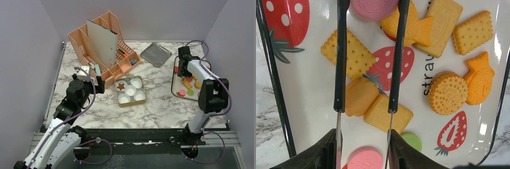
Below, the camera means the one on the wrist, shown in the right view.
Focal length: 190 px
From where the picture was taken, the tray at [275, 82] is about 0.170 m away.
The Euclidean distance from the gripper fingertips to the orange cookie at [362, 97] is 0.054 m.
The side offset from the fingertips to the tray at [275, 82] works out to 0.080 m left.
